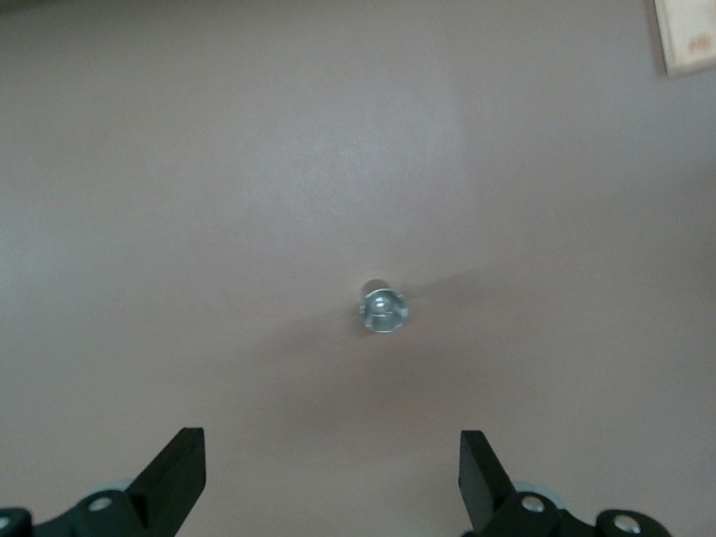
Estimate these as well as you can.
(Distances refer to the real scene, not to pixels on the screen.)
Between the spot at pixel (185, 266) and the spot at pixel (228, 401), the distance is 7.5 inches.
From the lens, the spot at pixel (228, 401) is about 23.2 inches away.
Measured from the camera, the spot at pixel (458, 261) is 22.7 inches away.
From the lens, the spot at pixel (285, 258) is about 22.4 inches away.
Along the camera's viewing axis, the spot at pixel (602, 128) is 22.1 inches out.
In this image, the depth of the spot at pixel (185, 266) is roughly 22.2 inches.
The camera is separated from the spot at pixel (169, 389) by 23.0 inches.
